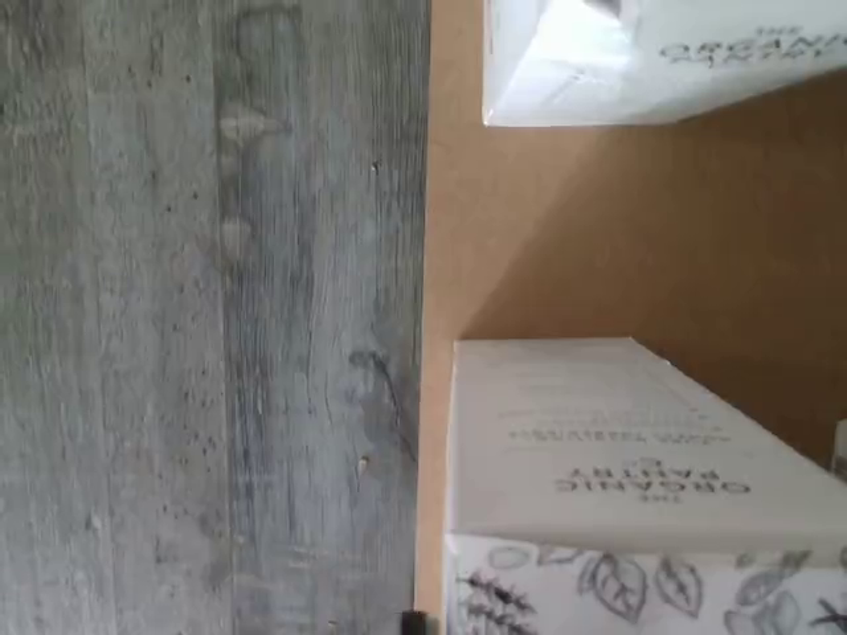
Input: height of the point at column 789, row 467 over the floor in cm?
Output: 22.9 centimeters
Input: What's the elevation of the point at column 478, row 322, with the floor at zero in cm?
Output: 7.1 centimeters
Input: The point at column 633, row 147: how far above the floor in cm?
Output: 7.3 centimeters
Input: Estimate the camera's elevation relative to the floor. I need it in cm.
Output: 35.9 centimeters
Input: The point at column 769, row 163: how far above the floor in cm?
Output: 7.7 centimeters
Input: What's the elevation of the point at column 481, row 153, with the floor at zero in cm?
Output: 7.0 centimeters
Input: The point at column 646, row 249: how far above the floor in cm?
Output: 7.5 centimeters
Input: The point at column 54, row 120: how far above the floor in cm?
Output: 0.0 centimeters
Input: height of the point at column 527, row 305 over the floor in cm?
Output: 7.2 centimeters
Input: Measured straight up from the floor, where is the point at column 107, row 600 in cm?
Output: 0.0 centimeters
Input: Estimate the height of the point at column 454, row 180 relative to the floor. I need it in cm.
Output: 7.0 centimeters
